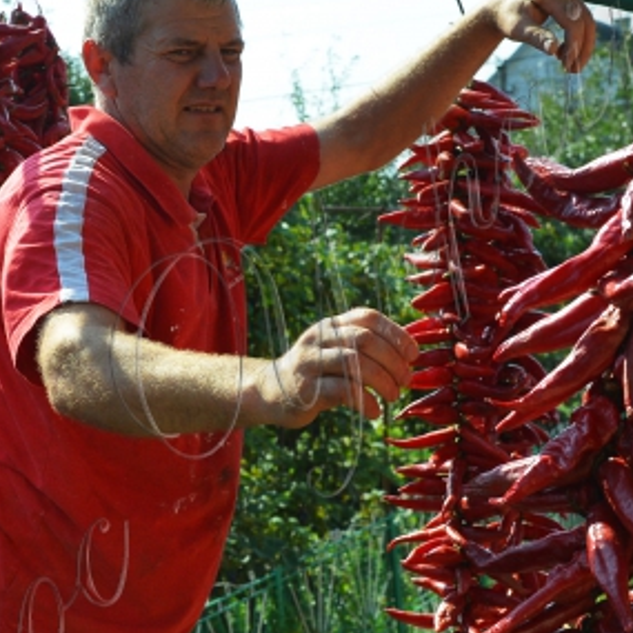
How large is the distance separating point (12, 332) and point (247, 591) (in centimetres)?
393

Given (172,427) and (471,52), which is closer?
(172,427)

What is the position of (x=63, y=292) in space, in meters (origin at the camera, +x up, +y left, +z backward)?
(0.03, 0.32, -1.83)

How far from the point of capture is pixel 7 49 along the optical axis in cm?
330

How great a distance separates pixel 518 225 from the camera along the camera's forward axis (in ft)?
8.52

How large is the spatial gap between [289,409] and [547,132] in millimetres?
10018

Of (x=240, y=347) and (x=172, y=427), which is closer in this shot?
(x=172, y=427)

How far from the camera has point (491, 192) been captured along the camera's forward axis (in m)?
2.58

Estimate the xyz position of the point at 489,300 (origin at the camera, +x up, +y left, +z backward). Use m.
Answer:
(0.03, -0.29, -2.55)

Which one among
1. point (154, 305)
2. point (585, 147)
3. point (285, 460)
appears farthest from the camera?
point (585, 147)

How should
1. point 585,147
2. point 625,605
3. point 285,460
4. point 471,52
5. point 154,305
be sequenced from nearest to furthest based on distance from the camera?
point 625,605
point 154,305
point 471,52
point 285,460
point 585,147

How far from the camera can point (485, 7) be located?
2.54 metres

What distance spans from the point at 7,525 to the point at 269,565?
3.91 m

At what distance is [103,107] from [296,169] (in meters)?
0.54

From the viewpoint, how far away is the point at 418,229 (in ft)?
9.00

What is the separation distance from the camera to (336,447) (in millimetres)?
6488

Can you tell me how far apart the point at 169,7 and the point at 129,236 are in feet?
1.13

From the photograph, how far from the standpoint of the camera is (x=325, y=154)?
109 inches

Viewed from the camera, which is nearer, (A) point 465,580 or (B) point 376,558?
(A) point 465,580

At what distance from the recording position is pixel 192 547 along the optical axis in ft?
7.32

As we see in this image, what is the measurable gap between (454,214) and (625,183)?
2.88 ft

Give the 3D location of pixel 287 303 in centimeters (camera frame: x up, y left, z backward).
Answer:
(5, 12, -607)

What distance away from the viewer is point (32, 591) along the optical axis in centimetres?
220
